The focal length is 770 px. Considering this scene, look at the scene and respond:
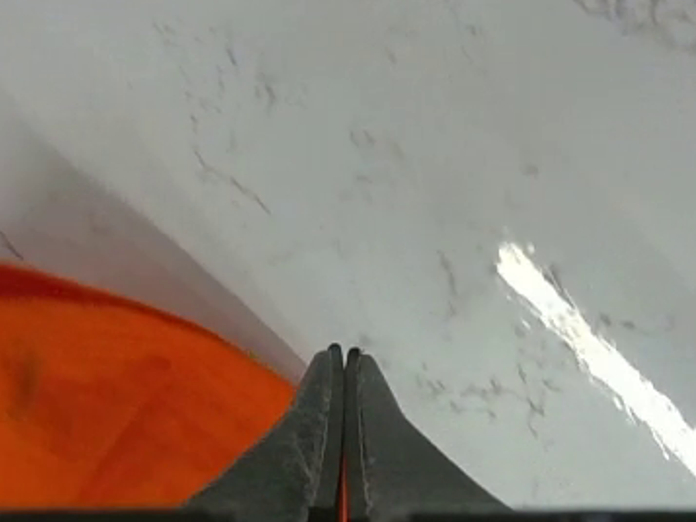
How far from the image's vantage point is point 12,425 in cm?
22.2

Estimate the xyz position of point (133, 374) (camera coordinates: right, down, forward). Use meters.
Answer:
(-0.062, 0.033, 0.221)

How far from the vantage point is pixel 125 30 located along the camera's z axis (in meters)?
0.22

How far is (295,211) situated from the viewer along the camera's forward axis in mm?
217

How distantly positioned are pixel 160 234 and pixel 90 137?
3.5cm

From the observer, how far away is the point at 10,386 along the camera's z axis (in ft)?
0.72

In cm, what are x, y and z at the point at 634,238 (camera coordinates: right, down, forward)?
(7.8, -0.6, 20.7)

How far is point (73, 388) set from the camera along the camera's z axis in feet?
0.72

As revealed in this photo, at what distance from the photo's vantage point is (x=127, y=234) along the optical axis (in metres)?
0.22

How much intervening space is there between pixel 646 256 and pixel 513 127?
5.0 cm

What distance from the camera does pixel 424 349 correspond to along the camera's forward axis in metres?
0.22

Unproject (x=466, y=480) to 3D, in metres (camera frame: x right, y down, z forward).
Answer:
(0.014, 0.025, 0.088)

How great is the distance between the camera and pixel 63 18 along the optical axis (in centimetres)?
22.0

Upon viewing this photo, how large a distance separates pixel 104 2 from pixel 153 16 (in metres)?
0.01

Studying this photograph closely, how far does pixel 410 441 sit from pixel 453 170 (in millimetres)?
124

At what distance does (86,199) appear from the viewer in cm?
22.4

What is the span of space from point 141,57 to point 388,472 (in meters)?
0.17
